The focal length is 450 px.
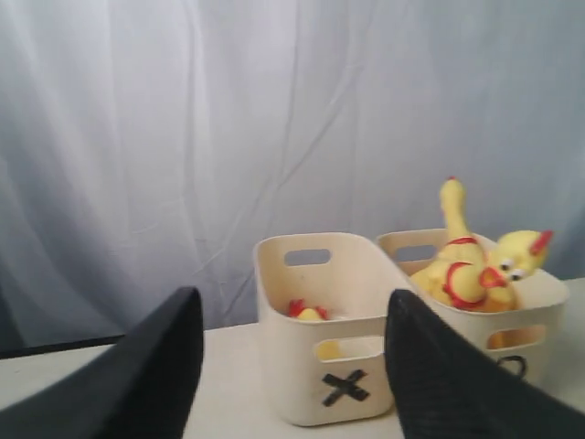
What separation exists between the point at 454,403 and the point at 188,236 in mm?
785

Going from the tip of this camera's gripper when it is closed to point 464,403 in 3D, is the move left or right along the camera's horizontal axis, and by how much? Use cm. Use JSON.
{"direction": "right", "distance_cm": 2.5}

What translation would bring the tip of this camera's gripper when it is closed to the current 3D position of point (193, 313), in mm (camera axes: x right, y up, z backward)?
(-24, 6, 17)

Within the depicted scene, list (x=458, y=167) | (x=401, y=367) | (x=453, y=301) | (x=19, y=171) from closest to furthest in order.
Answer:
(x=401, y=367) → (x=453, y=301) → (x=19, y=171) → (x=458, y=167)

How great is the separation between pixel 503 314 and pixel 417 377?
458 millimetres

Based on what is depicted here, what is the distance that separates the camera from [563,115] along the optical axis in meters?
0.891

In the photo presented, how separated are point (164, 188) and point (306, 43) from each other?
34.6 centimetres

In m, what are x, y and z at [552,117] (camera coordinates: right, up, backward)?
(0.510, 0.159, -0.890)

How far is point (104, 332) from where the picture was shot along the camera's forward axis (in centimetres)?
96.9

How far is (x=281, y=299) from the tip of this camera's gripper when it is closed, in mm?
609

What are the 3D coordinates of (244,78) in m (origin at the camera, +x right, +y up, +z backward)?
(-0.078, 0.200, -0.747)

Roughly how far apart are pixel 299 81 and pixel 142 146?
0.941 ft

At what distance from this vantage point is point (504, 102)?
0.861 metres

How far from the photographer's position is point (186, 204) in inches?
31.66

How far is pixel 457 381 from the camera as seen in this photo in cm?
7.6

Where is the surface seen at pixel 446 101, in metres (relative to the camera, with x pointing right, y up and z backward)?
(0.286, 0.181, -0.837)

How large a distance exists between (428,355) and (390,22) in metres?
0.770

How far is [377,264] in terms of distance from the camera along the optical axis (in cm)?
64.3

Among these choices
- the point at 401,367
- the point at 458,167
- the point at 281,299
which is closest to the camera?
the point at 401,367

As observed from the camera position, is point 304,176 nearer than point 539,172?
Yes

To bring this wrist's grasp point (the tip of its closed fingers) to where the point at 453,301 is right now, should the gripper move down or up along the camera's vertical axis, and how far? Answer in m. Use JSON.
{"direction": "down", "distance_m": 0.080}

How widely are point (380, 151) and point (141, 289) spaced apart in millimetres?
522

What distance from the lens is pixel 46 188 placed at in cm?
78.8

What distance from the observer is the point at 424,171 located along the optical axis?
0.877 meters

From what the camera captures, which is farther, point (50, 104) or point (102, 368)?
point (50, 104)

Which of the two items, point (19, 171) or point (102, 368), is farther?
point (19, 171)

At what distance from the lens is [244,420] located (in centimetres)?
53.8
